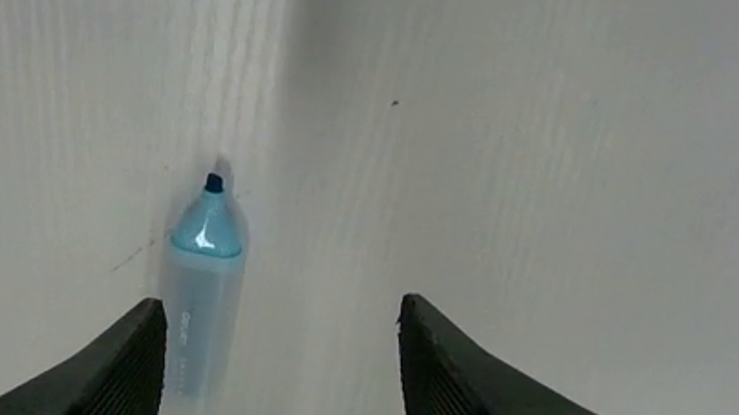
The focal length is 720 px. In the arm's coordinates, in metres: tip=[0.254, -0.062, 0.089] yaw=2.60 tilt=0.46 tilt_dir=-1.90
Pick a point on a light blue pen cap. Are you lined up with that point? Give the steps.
Light blue pen cap: pixel (205, 231)
Where the gripper would land: (308, 170)
Gap right in the image ≈ -0.032 m
Gap up in the image ≈ -0.019 m
Image right, in the arm's axes = (cos(yaw), sin(yaw)) = (cos(2.60), sin(2.60)) = (-0.857, 0.516)
Image up, in the arm's axes = (-sin(yaw), cos(yaw)) = (-0.516, -0.857)
Move = gap right × image right + gap up × image up = -0.032 × (-0.857, 0.516) + (-0.019) × (-0.516, -0.857) = (0.037, 0.000) m
Target = tip + move = (0.254, -0.062) + (0.037, 0.000) = (0.291, -0.062) m
Distance to move = √(0.037² + 0.000²) = 0.037 m
Lined up (within 0.02 m)? 0.037 ≥ 0.02, so no
